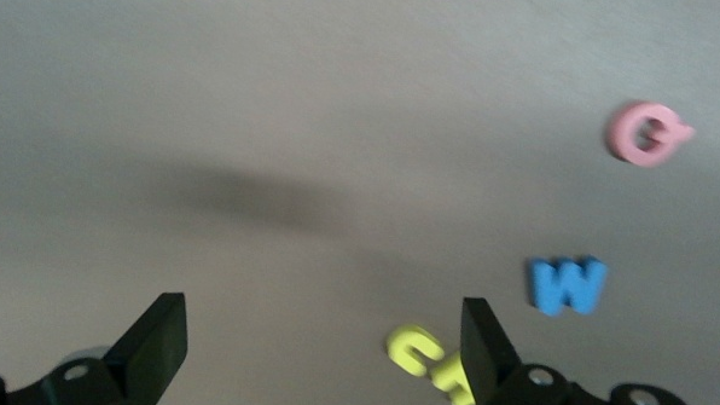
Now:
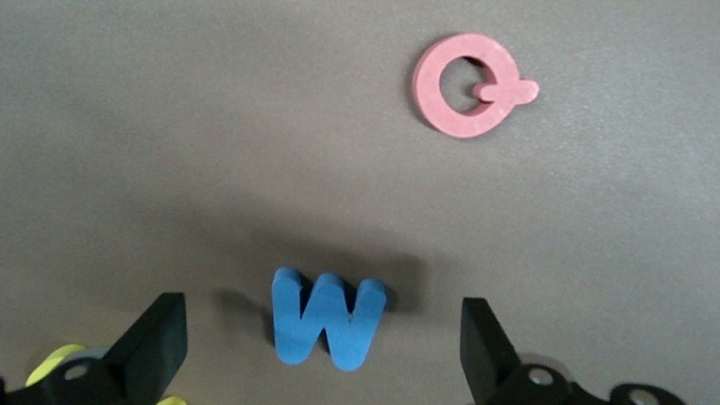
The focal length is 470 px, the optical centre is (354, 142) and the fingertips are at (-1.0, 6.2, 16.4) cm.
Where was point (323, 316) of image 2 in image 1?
[567, 285]
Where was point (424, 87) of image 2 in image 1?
[623, 139]
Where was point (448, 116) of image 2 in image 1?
[636, 153]
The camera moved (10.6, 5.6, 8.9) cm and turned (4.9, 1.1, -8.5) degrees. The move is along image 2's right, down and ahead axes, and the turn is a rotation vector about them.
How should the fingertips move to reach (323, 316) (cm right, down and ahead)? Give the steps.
In image 1: (567, 285)
Lens distortion: small
Corrected for the turn = (567, 285) rotated by (-4.9, -1.1, 8.5) degrees = (536, 359)
Shift in x = 536 − 323 = 213 px
Pixels from centre = 536 − 354 = 182 px
Depth = (focal length × move right − pixels from centre × move ahead) / shift = (470 × 10.6 − 182 × 8.9) / 213 = (4982 − 1619.8) / 213 = 3362.2 / 213 = 15.8 cm
Right of the camera = (x − centre x) × depth / focal length = (323 − 354) × 15.8 / 470 = -1.0 cm
Down from the camera = (y − centre y) × depth / focal length = (316 − 142) × 15.8 / 470 = 5.8 cm
Offset = (right, down, depth) − fingertips = (-1.0, 5.8, 15.8) − (-1.0, 6.2, 16.4) = (0.0, -0.4, -0.6) cm
Between the fingers? yes
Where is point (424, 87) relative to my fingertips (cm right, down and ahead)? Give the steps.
In image 1: (623, 139)
Lens distortion: small
Corrected for the turn = (623, 139) rotated by (-4.9, -1.1, 8.5) degrees = (607, 218)
Shift in x = 607 − 424 = 183 px
Pixels from centre = 607 − 354 = 253 px
Depth = (focal length × move right − pixels from centre × move ahead) / shift = (470 × 10.6 − 253 × 8.9) / 183 = (4982 − 2251.7) / 183 = 2730.3 / 183 = 14.9 cm
Right of the camera = (x − centre x) × depth / focal length = (424 − 354) × 14.9 / 470 = 2.2 cm
Down from the camera = (y − centre y) × depth / focal length = (87 − 142) × 14.9 / 470 = -1.7 cm
Offset = (right, down, depth) − fingertips = (2.2, -1.7, 14.9) − (-1.0, 6.2, 16.4) = (3.2, -7.9, -1.5) cm
Between the fingers? no
